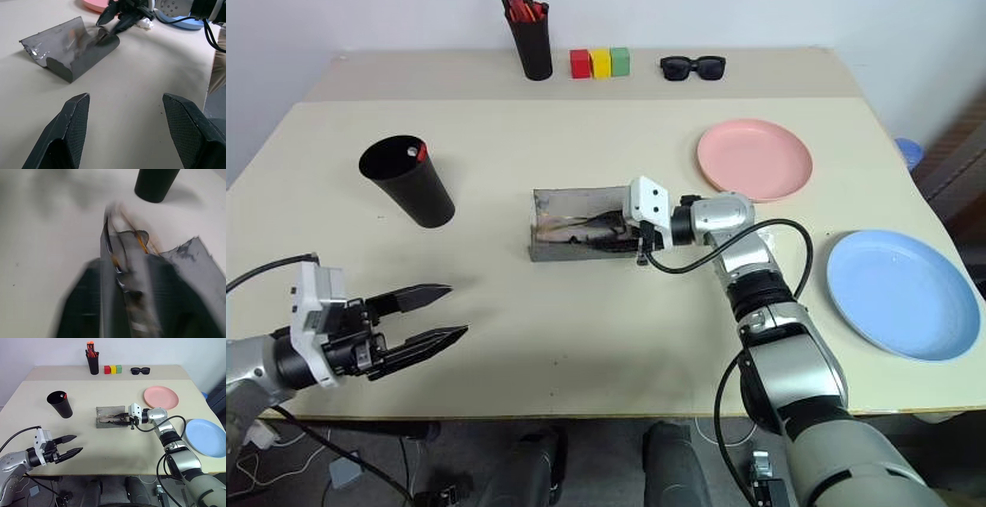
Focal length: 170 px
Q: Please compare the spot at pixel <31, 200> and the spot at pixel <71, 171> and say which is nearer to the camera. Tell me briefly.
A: It's the spot at pixel <31, 200>.
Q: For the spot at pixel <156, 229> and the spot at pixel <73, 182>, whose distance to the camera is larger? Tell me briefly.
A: Probably the spot at pixel <73, 182>.
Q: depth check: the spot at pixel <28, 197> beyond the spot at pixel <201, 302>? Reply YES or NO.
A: YES
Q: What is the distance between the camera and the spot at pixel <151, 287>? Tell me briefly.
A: The depth is 3.4 inches.
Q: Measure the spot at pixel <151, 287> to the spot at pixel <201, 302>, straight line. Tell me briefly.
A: Straight line: 1.0 inches.
